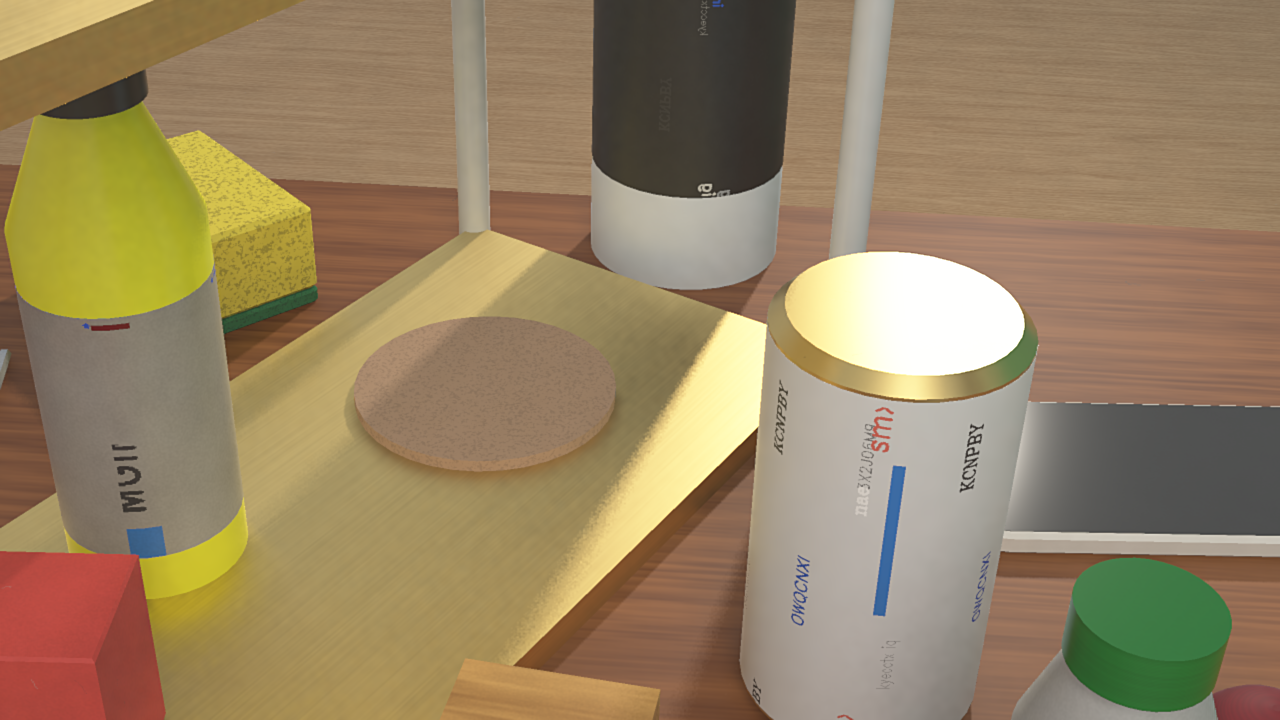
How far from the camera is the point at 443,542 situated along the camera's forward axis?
1.658ft

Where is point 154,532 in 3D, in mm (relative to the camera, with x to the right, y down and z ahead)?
(-135, 48, 468)

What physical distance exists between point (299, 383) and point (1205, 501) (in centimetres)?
30.2

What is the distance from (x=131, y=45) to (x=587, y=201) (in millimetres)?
448

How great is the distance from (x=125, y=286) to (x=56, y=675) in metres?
0.10

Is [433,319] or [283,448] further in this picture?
[433,319]

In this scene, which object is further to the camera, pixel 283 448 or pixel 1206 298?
pixel 1206 298

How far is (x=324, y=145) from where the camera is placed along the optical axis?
7.994 ft

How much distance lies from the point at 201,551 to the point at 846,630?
18.6cm

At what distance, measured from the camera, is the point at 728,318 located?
619 mm

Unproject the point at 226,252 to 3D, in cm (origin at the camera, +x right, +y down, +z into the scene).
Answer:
(-14.9, -3.9, 60.4)

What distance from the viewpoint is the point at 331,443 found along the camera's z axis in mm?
546

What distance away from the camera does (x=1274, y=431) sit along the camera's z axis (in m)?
0.57

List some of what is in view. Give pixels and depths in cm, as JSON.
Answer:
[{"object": "coaster", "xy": [485, 393], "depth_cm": 56.6}, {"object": "bottle", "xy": [127, 340], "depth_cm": 43.4}]

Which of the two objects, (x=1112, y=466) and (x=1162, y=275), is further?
(x=1162, y=275)

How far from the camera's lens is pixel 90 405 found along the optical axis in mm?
444

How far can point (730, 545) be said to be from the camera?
52.5 centimetres

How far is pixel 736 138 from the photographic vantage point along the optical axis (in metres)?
0.63
